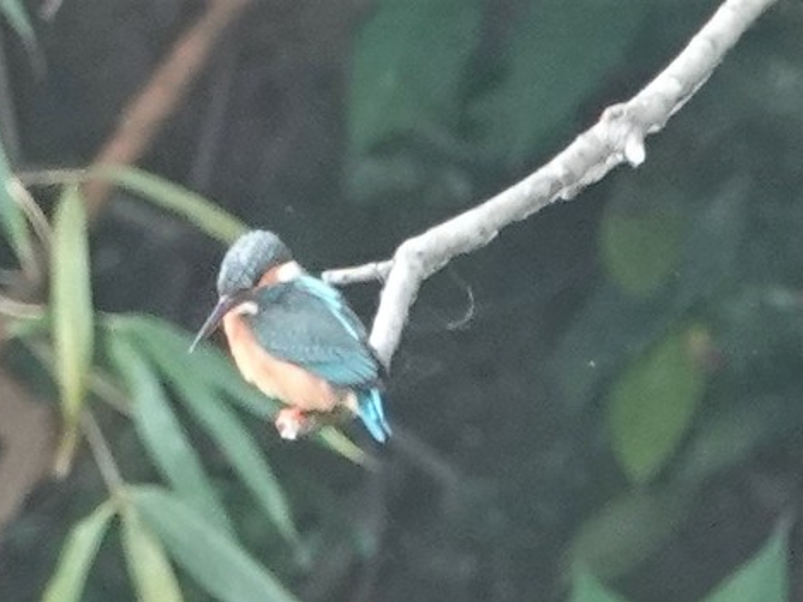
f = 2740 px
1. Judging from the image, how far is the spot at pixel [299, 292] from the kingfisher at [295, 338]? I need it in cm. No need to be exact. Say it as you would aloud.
Two centimetres.
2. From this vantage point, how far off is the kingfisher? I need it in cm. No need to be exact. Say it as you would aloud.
One hundred twenty-nine centimetres.
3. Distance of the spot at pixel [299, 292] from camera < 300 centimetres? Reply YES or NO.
YES.
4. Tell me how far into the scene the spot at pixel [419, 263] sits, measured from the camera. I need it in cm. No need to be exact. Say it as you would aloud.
One hundred thirty-five centimetres.
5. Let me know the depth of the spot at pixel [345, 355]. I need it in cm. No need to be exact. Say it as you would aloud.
One hundred twenty-nine centimetres.
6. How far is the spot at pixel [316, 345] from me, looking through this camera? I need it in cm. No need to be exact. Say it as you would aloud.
One hundred twenty-nine centimetres.
